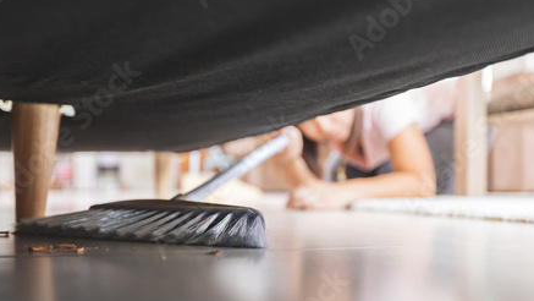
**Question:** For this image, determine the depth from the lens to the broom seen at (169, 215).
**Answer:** 0.771 m

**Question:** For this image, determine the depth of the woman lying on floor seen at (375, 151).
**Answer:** 1.704 m

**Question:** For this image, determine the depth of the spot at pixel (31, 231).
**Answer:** 0.770 m

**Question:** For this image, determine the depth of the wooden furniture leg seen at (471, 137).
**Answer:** 1.483 m

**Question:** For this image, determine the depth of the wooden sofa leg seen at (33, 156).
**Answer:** 0.806 m

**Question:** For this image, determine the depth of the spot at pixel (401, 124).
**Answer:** 1.467 m

